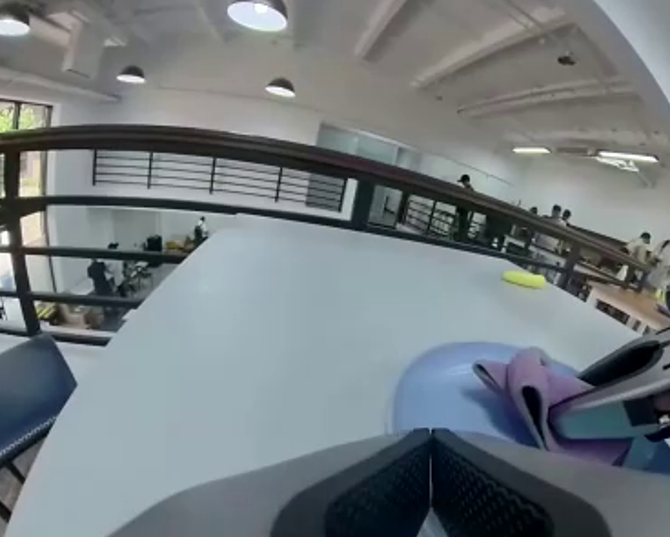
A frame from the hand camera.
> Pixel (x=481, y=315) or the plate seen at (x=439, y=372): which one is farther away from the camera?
Pixel (x=481, y=315) is deeper.
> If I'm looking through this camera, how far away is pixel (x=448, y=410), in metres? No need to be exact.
Around 0.18 metres.
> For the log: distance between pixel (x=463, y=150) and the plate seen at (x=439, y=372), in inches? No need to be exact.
Best guess: 298 inches.
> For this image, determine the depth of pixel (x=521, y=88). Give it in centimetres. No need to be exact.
It's roughly 394 centimetres from the lens.
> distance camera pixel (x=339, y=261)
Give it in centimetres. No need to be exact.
The camera is 57 centimetres from pixel (x=339, y=261).
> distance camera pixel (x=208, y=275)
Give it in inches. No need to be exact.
Pixel (x=208, y=275) sits about 16 inches away.
